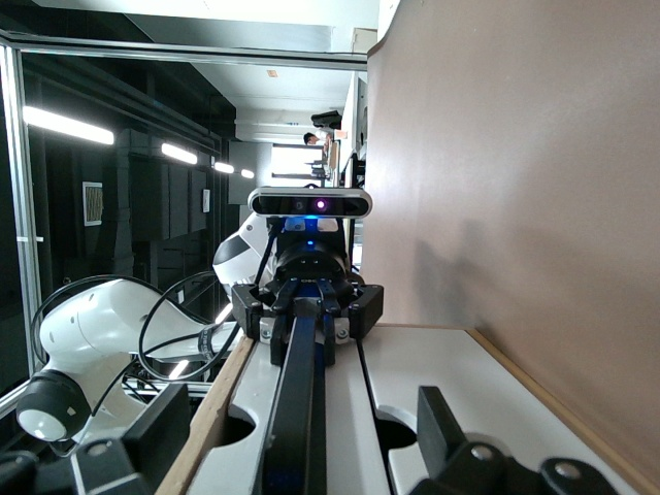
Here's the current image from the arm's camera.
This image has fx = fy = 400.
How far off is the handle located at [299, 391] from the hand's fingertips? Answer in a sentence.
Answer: Measured from the fingertips, the handle located at [299, 391] is 0.3 cm away.
